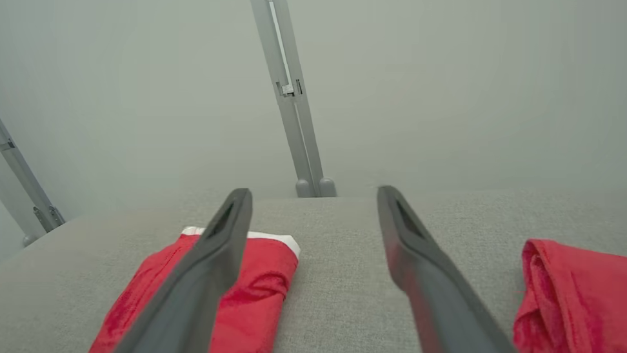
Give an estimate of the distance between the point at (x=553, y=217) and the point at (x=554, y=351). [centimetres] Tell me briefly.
About 19.3 cm.
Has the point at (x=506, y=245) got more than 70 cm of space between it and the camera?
No
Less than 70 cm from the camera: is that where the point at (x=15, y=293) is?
Yes
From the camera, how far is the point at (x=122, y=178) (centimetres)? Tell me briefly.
The point at (x=122, y=178) sits about 102.9 cm away.
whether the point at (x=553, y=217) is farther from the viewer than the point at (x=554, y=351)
Yes
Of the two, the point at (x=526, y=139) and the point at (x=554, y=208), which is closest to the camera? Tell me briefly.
Should be the point at (x=554, y=208).
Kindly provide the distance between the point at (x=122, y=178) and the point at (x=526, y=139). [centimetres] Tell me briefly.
I get 114.2 cm.
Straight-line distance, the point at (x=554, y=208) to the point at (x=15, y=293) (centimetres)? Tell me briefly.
Close to 73.3 cm.
